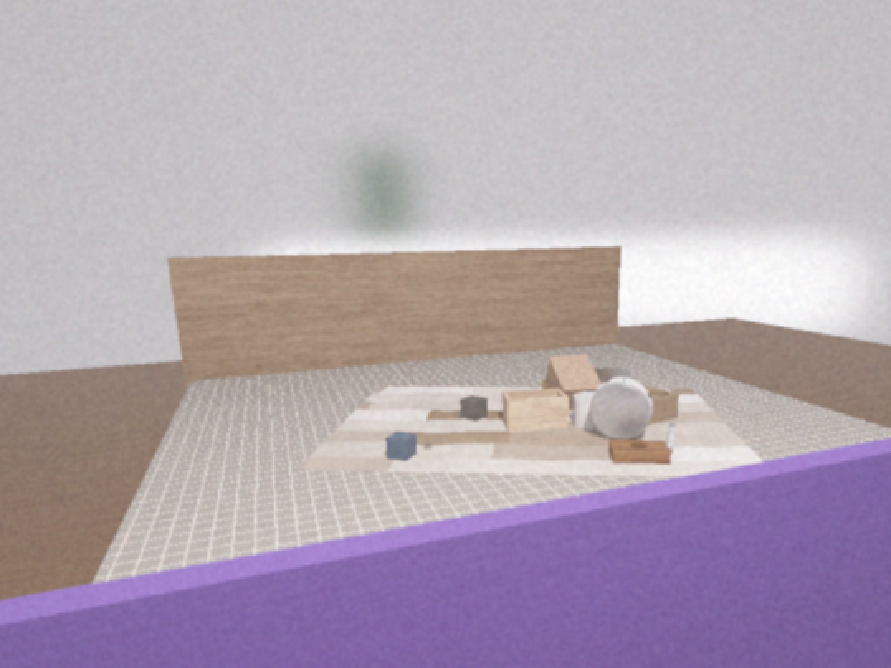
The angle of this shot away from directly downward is 81 deg.
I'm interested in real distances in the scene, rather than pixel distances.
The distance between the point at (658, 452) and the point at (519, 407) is 21.7 centimetres.
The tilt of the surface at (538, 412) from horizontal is 90 deg.
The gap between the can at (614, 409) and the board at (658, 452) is 3.2 centimetres.
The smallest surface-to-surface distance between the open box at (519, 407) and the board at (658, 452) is 10.6 centimetres.
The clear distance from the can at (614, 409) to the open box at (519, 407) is 3.6 centimetres.
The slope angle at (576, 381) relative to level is 28 deg.
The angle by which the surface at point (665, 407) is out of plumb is 1 deg.
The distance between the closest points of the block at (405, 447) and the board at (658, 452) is 25.8 centimetres.
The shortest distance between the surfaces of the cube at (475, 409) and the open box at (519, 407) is 3.2 centimetres.
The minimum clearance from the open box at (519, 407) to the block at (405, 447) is 15.2 centimetres.
